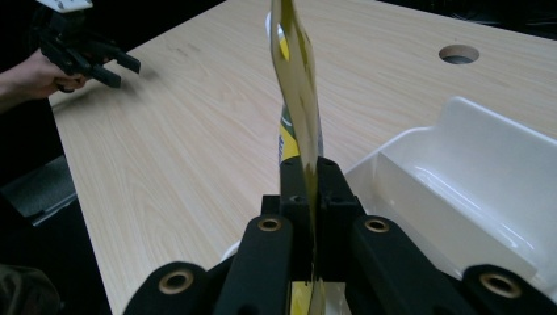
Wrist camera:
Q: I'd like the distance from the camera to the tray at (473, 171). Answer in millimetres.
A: ~240 mm
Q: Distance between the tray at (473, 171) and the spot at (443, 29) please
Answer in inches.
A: ~12.0 in
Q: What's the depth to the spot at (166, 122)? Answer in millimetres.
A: ~439 mm
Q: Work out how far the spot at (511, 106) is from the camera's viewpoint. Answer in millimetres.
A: ~318 mm
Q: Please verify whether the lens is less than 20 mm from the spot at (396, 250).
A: no
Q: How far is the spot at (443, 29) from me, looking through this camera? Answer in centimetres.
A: ~44.1 cm
